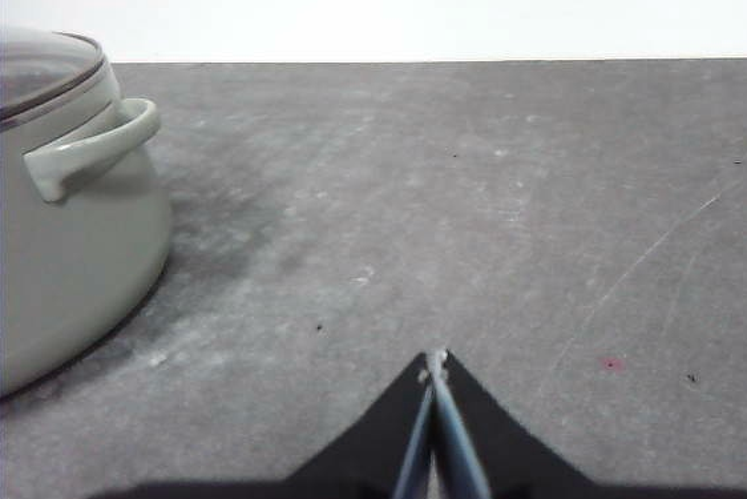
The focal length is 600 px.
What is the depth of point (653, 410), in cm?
27.1
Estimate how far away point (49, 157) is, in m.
0.268
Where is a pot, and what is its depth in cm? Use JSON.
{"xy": [72, 228], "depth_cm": 29.1}
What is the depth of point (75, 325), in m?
0.302
